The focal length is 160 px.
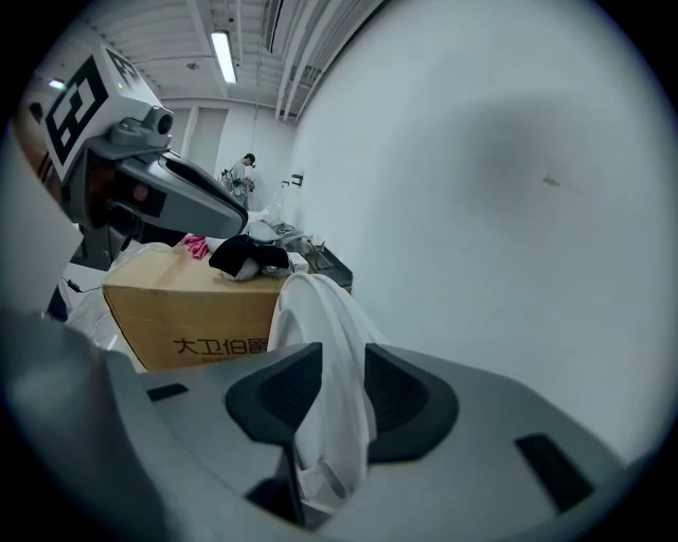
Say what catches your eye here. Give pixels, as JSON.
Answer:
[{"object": "toilet seat", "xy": [327, 319]}]

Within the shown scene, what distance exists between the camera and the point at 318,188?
970 mm

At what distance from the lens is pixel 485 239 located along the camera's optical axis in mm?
201

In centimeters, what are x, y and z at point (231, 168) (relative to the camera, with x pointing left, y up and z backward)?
(208.7, 183.9, -235.8)

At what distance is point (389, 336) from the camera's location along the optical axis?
1.221 feet

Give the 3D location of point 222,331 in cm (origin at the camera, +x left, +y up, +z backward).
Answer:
(37.2, -20.1, -40.8)

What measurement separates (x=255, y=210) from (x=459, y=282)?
3.75 meters

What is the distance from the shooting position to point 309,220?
1.07 meters

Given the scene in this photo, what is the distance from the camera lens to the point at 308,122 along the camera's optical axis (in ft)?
5.32

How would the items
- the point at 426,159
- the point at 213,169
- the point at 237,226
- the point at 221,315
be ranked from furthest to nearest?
the point at 213,169 > the point at 221,315 > the point at 426,159 > the point at 237,226

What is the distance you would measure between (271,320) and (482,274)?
1.760 ft

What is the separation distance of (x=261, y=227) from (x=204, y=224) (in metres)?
0.58

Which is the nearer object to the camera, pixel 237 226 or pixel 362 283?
pixel 237 226

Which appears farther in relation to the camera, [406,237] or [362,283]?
[362,283]

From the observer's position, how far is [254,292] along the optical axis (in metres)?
0.40

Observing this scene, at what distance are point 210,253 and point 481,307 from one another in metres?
0.83

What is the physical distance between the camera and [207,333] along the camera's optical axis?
38.5cm

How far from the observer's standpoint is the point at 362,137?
53.4 centimetres
